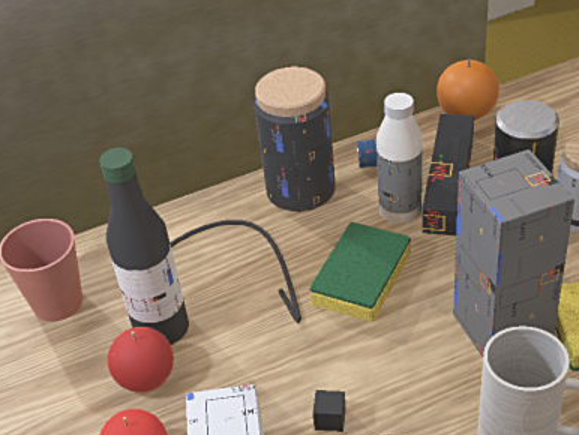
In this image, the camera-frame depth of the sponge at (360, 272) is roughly 1060 mm.
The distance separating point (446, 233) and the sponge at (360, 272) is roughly 127 mm.
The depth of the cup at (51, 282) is 1035 mm.
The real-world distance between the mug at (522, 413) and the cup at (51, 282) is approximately 496 mm.
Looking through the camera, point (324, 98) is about 1103 mm away.
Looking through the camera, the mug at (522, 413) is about 840 mm away.
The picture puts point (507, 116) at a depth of 1081 mm.
